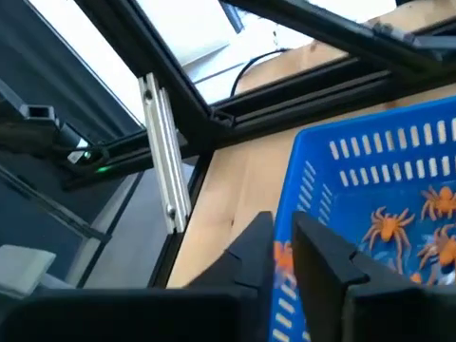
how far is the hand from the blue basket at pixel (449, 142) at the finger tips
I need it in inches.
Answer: 5.1 inches
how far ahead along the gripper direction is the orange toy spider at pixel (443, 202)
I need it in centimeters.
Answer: 6.9 centimeters
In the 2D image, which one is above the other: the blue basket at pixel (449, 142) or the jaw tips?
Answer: the blue basket at pixel (449, 142)
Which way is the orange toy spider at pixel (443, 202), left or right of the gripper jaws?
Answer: right
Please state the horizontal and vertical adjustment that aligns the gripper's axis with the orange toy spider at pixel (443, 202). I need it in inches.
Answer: right 4.0 inches / down 1.0 inches
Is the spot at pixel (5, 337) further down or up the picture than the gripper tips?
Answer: down
